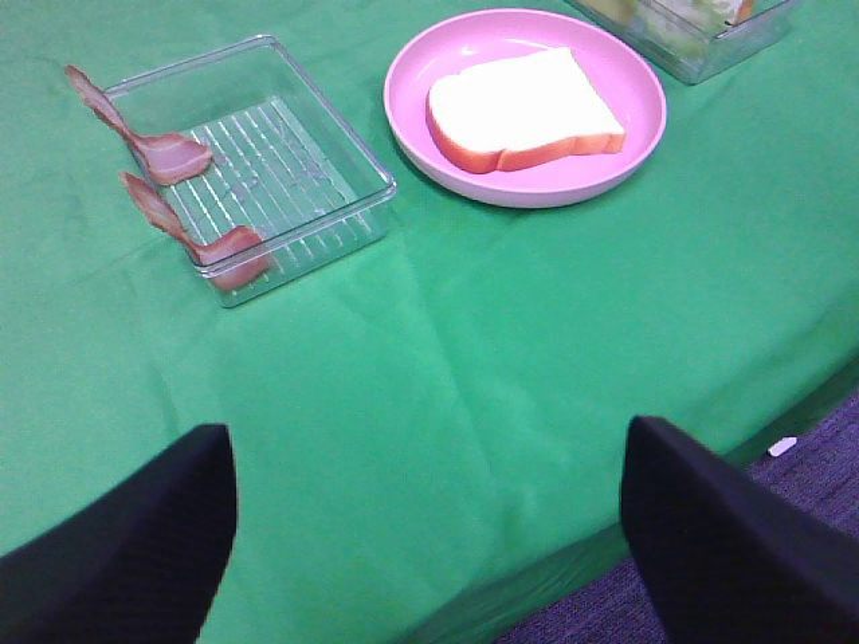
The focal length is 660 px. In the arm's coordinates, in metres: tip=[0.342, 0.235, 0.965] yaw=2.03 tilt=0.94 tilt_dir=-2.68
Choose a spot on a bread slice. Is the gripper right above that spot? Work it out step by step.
Bread slice: at (529, 110)
Going straight down, the gripper lands at: (413, 630)
Error right in the picture ≈ 0.081 m
Error up in the picture ≈ 0.344 m
Picture right, in the arm's axes = (cos(yaw), sin(yaw)) = (cos(2.03), sin(2.03)) = (-0.443, 0.896)
Picture up, in the arm's axes = (-sin(yaw), cos(yaw)) = (-0.896, -0.443)
Move = error right × picture right + error up × picture up = 0.081 × (-0.443, 0.896) + 0.344 × (-0.896, -0.443) = (-0.344, -0.080) m
New position = tip + move = (0.342, 0.235) + (-0.344, -0.080) = (-0.002, 0.155) m
Length of the move = √((-0.344)² + (-0.080)²) = 0.353 m
Lined up (within 0.02 m)? 0.353 ≥ 0.02, so no
